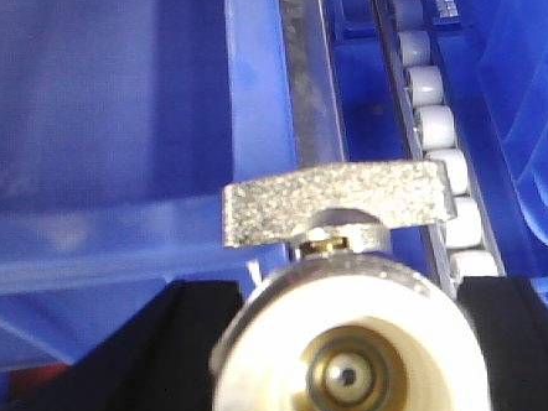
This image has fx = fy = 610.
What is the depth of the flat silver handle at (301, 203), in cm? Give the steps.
Physical span ≈ 4.4 cm
Edges: (222, 213), (449, 185)
Apparent span = √((449 − 222)² + (213 − 185)²) = 229 px
Depth = focal length × physical span ÷ apparent span = 610 × 4.4 ÷ 229 = 11.7 cm
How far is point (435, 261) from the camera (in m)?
0.409
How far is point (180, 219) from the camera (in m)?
0.180
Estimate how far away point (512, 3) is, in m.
0.365
